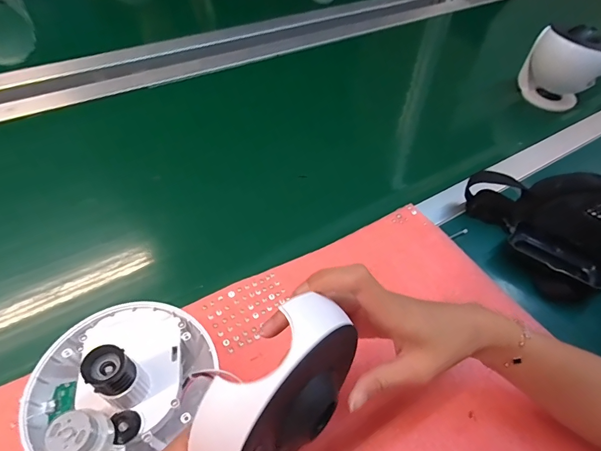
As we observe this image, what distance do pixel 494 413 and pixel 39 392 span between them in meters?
0.352

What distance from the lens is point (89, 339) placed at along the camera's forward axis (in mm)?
284

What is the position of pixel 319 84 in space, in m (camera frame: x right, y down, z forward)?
(0.065, -0.461, 1.312)

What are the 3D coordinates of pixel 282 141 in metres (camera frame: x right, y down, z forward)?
(-0.061, -0.300, 1.435)

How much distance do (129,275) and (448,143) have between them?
951 mm

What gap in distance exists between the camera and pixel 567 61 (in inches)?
23.76

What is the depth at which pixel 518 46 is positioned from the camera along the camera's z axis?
1.134 metres

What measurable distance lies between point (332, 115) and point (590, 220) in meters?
0.990

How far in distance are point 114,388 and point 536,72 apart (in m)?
0.763

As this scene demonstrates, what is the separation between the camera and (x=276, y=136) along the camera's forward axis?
4.706ft

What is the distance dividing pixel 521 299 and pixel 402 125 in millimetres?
859

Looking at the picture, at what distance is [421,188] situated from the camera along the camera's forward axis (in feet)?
3.616

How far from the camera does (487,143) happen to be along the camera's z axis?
0.811 meters

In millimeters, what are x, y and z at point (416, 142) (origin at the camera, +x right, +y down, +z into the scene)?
(355, -250, 1184)

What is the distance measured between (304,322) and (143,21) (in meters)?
1.619

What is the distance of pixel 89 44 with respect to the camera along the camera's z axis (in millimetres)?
1485

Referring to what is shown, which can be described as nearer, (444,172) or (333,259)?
(333,259)

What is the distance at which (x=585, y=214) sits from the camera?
43.0 centimetres

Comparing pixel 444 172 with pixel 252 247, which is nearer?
pixel 444 172

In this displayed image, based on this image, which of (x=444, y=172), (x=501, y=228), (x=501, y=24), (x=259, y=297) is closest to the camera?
(x=259, y=297)

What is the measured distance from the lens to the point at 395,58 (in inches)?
45.95

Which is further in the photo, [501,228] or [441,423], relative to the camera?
[501,228]

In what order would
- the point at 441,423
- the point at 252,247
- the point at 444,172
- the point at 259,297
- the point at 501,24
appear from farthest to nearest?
the point at 252,247, the point at 501,24, the point at 444,172, the point at 259,297, the point at 441,423
